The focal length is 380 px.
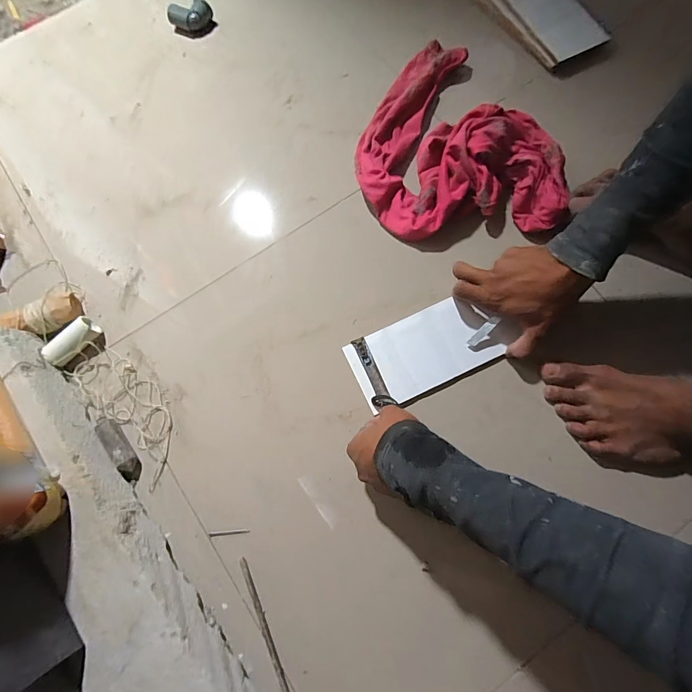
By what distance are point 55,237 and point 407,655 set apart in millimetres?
716

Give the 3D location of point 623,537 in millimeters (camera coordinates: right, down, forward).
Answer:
(194, 134, 266)

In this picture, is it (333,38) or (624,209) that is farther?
(333,38)

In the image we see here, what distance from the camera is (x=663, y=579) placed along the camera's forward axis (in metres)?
0.239

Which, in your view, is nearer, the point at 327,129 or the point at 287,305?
the point at 287,305

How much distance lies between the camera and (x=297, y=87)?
0.601 metres

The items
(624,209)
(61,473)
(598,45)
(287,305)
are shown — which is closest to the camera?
(624,209)

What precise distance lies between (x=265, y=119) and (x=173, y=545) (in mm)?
609

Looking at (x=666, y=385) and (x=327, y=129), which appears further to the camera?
(x=327, y=129)

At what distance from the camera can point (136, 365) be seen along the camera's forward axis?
0.509 meters

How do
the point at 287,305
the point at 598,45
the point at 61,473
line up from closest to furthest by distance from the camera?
1. the point at 61,473
2. the point at 287,305
3. the point at 598,45

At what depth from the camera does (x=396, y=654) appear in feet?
1.421

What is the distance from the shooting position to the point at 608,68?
596 millimetres

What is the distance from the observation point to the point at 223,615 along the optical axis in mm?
438

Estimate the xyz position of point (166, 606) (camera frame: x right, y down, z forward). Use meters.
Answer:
(-0.179, 0.260, 0.381)

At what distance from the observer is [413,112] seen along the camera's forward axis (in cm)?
58.6

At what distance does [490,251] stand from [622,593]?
410mm

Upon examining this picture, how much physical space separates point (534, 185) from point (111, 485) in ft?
2.126

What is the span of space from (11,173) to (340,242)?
0.510 meters

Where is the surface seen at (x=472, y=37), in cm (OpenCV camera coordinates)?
(19.7, -48.0, 59.3)

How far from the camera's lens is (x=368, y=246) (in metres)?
0.556

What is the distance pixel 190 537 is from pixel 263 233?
0.409 metres

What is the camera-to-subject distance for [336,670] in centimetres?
42.6
